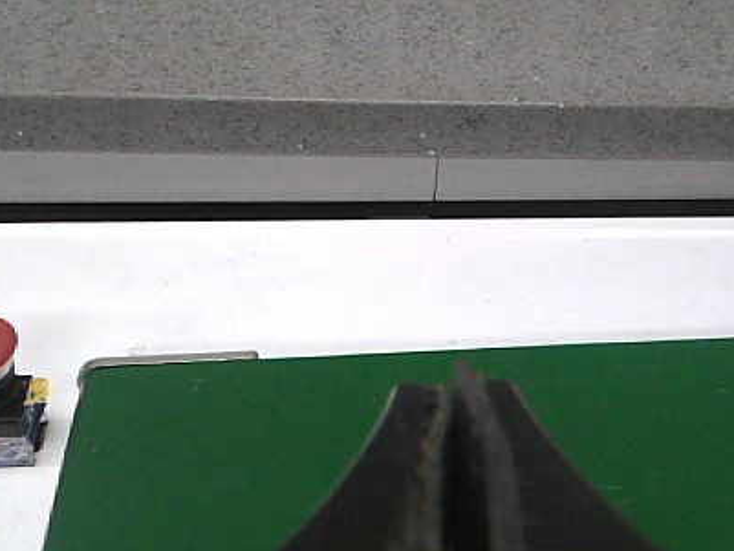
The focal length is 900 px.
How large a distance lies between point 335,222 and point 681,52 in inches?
10.65

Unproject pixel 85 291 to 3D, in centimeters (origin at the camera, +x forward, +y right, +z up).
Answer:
(56.2, -16.9, -0.9)

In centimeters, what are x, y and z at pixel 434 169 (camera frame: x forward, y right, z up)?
(59.8, 4.5, 7.1)

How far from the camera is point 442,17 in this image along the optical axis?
638 millimetres

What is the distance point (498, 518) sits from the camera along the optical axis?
0.255 feet

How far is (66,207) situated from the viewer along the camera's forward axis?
61.6 centimetres

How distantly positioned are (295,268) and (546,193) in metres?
0.183

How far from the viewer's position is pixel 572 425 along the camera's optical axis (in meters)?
0.403

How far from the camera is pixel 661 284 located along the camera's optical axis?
1.881 ft

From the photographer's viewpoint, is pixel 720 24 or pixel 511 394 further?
pixel 720 24

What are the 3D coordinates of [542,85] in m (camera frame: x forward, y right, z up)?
(0.571, 0.114, 0.124)

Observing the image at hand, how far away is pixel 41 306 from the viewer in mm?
552

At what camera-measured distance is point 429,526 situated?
0.253 ft

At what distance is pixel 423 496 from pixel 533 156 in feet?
1.712

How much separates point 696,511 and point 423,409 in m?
0.311

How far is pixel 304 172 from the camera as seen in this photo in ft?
1.961

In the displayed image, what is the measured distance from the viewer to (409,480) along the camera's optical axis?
8.4cm

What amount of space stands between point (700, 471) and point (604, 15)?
38.4 cm

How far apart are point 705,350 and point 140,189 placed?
37.1 cm

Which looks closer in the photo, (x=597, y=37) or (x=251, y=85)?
(x=251, y=85)

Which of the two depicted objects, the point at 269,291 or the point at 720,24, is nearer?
the point at 269,291

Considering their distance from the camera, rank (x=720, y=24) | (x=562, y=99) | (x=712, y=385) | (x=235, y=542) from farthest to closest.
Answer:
(x=720, y=24), (x=562, y=99), (x=712, y=385), (x=235, y=542)

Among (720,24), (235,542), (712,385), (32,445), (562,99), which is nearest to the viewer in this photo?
(235,542)
